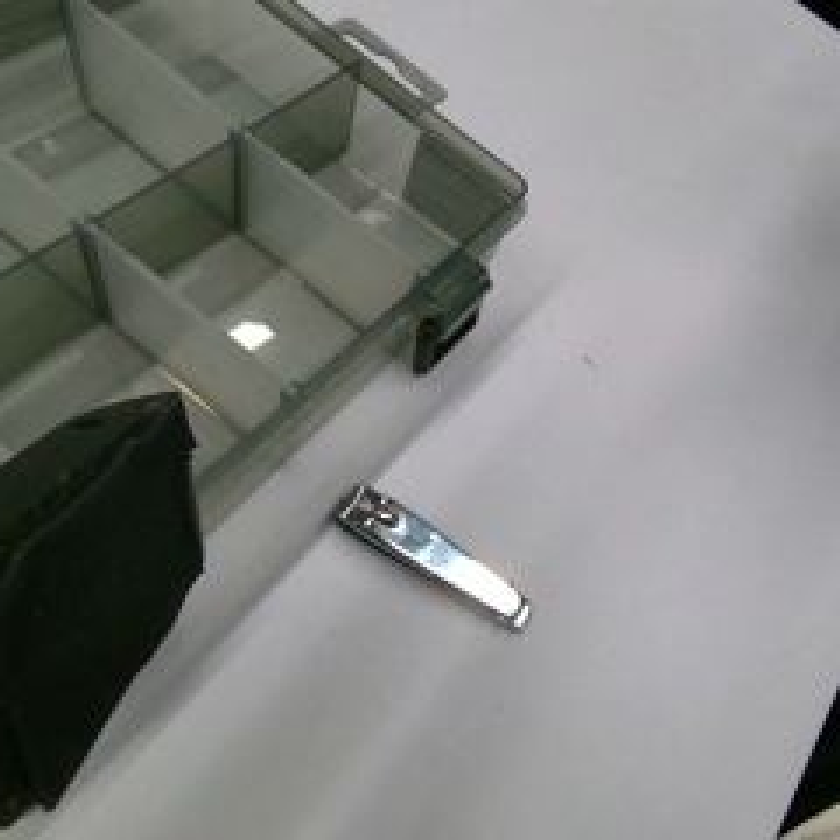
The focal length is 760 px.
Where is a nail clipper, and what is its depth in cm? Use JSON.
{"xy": [432, 558], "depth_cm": 19.9}
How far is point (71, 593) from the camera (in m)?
0.066
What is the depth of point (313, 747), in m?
0.176
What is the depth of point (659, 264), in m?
0.284
